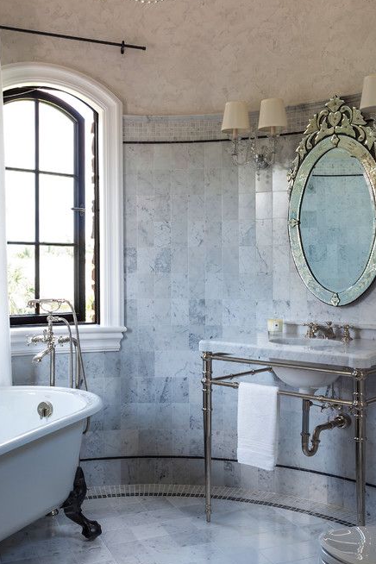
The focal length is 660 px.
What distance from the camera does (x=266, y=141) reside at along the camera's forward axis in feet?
12.0

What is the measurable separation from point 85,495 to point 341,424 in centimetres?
132

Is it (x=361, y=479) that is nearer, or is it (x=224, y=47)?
(x=361, y=479)

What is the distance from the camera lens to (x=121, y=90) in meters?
3.83

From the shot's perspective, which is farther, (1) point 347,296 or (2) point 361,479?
(1) point 347,296

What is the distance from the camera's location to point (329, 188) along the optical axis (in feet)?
11.2

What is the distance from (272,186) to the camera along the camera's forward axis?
3664 millimetres

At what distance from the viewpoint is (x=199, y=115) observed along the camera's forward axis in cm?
381

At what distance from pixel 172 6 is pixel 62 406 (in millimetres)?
2319

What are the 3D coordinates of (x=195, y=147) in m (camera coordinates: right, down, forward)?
(0.04, -0.77, 3.82)

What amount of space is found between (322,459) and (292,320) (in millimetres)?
762

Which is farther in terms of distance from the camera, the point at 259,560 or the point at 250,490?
the point at 250,490

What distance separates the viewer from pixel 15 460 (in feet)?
8.46

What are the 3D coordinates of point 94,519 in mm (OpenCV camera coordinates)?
(-472, 1198, 3301)

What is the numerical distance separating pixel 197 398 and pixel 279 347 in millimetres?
994

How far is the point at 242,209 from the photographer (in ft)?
12.3

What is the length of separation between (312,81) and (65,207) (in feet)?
5.11

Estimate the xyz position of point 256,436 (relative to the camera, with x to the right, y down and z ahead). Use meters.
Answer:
(0.32, 0.73, 3.08)

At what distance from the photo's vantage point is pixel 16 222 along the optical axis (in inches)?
149

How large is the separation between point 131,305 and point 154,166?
2.68 ft

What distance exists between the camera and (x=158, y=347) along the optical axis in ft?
12.6
